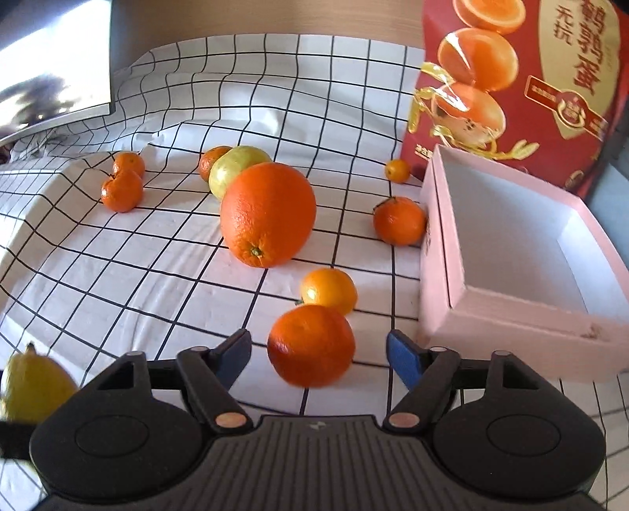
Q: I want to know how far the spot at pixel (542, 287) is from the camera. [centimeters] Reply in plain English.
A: Depth: 21.7 cm.
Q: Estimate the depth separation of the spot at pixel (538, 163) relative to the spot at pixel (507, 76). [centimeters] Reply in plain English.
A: Depth difference is 3.6 cm.
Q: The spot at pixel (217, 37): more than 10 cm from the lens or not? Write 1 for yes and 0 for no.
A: 1
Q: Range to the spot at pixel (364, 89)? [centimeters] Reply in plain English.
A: About 34.0 cm from the camera.
